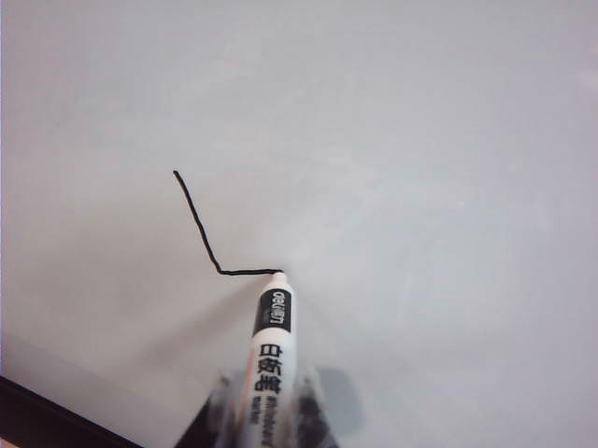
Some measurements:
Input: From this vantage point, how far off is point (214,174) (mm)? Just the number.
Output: 184
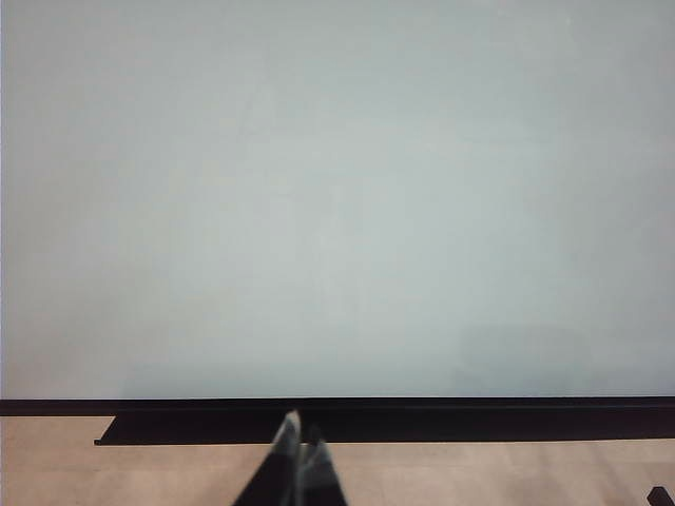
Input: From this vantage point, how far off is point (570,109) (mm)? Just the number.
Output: 464
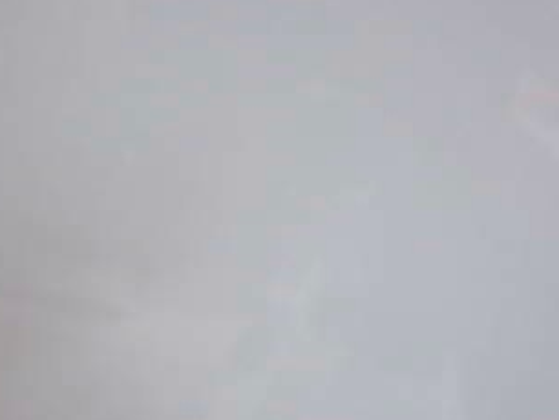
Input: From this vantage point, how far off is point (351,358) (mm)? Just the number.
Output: 180
